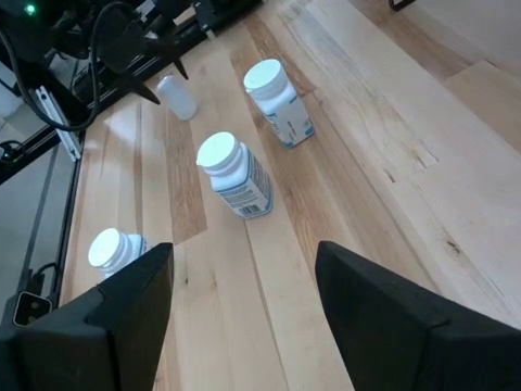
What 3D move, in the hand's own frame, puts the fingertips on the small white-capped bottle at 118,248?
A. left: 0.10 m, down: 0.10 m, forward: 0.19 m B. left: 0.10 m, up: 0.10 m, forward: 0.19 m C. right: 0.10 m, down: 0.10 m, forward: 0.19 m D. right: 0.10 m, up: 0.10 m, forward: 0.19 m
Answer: A
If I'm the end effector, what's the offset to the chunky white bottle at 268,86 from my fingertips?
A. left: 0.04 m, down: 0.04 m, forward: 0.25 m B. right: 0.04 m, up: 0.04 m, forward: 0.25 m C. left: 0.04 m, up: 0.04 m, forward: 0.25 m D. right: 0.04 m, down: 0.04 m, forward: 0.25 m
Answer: B
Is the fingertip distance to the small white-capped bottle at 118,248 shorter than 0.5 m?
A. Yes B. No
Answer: A
